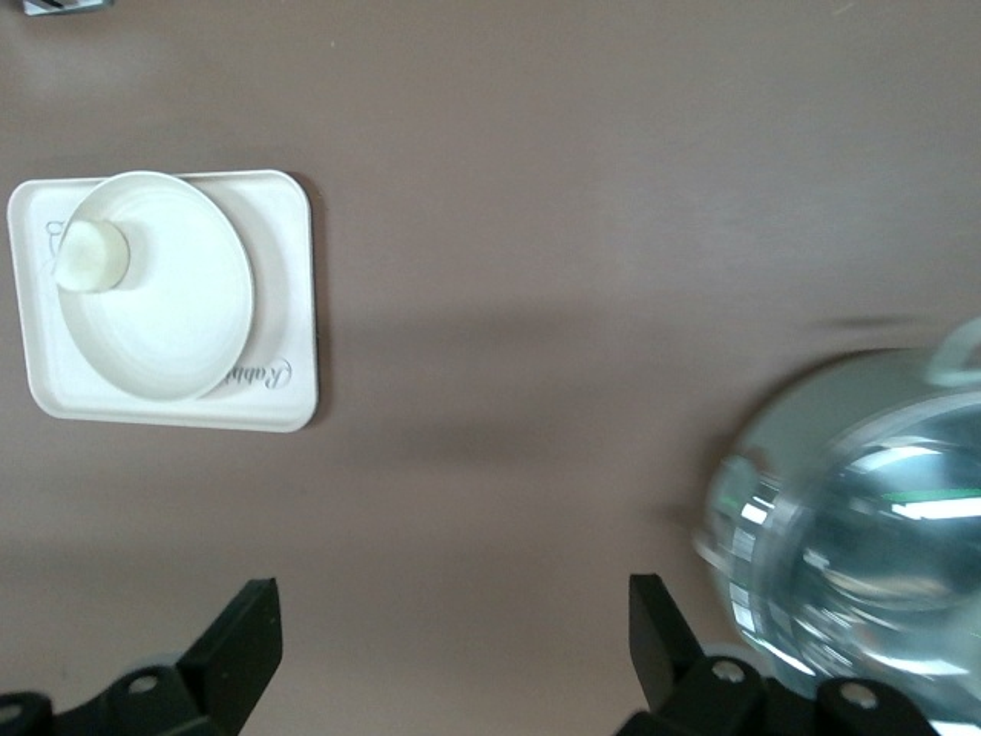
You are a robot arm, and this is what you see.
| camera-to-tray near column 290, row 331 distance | 0.51m |
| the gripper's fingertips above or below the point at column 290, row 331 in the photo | below |
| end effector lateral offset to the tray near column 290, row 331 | left: 0.16m |
